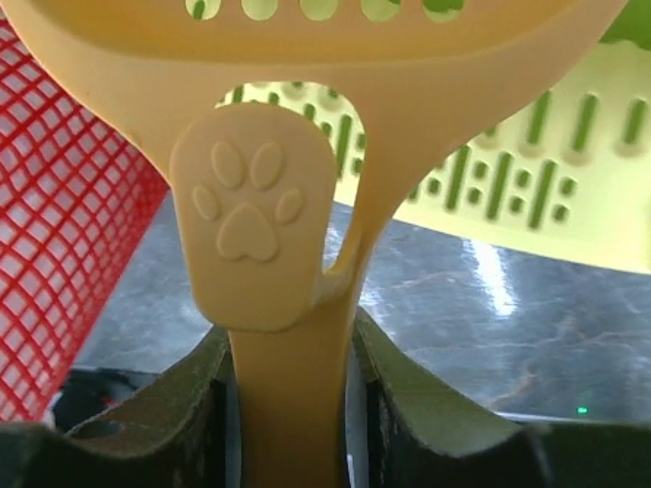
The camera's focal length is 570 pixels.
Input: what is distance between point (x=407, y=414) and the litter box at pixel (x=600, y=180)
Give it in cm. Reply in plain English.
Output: The distance from point (x=407, y=414) to the litter box at pixel (x=600, y=180) is 11.6 cm.
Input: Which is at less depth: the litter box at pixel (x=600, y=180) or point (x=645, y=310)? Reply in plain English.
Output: Between the litter box at pixel (x=600, y=180) and point (x=645, y=310), the one closer to the camera is the litter box at pixel (x=600, y=180).
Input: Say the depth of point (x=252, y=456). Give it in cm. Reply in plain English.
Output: From the look of it, point (x=252, y=456) is 10.1 cm from the camera.
